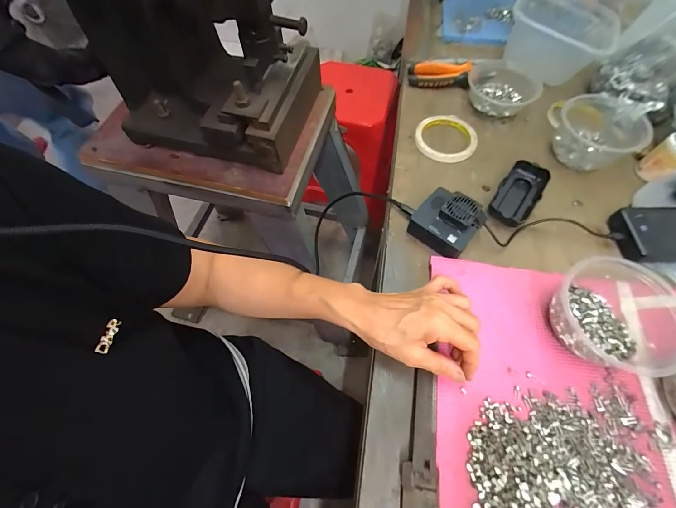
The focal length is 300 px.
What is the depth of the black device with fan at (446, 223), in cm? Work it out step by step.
Edges: (466, 195), (429, 247)
Actual span ≈ 8.4 cm
Span in the image = √((466 − 429)² + (247 − 195)²) = 64 px
Distance = focal length × actual span / span in the image = 300 × 8.4 / 64 = 39.4 cm
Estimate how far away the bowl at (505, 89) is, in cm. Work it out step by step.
Edges: (468, 89), (543, 89)
Actual span ≈ 12.9 cm
Span in the image = 543 − 468 = 75 px
Distance = focal length × actual span / span in the image = 300 × 12.9 / 75 = 51.6 cm
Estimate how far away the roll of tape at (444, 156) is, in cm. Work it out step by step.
Edges: (414, 139), (478, 139)
Actual span ≈ 10.4 cm
Span in the image = 478 − 414 = 64 px
Distance = focal length × actual span / span in the image = 300 × 10.4 / 64 = 48.8 cm
